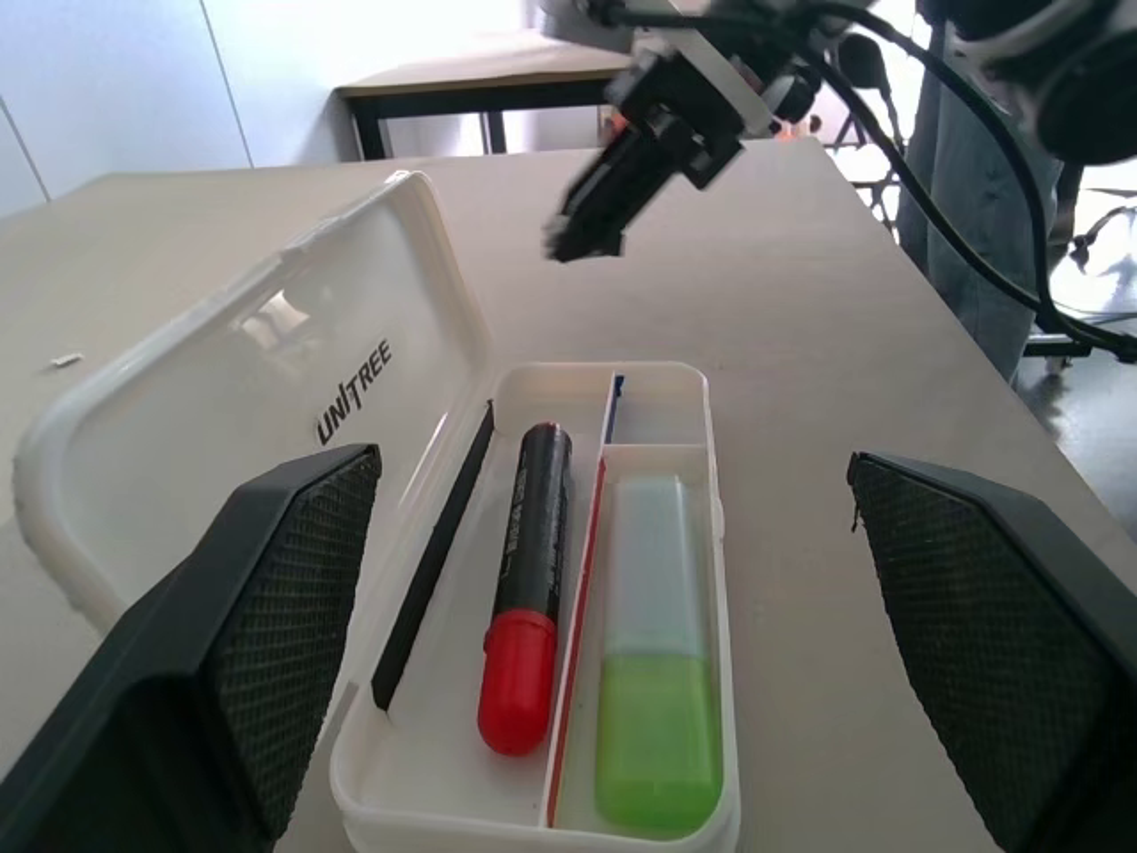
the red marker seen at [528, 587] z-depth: 18.4 cm
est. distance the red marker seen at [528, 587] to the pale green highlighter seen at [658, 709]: 4.7 cm
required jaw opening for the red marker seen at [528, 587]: 1.6 cm
